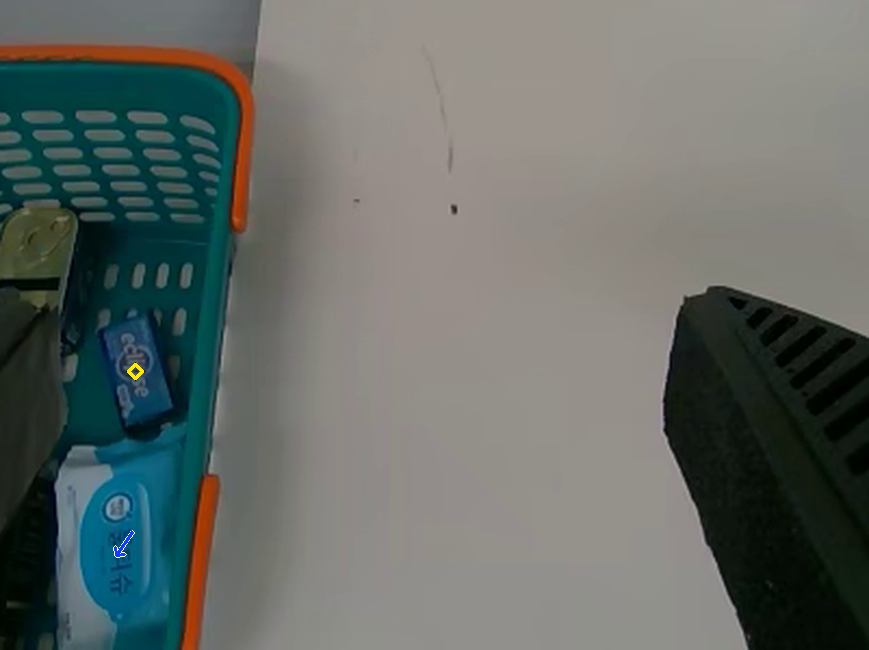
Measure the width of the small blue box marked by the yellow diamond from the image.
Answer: 37 mm
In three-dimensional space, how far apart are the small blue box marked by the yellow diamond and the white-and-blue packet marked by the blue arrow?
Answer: 126 mm
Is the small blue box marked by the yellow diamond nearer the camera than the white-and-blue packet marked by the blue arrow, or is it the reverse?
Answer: The white-and-blue packet
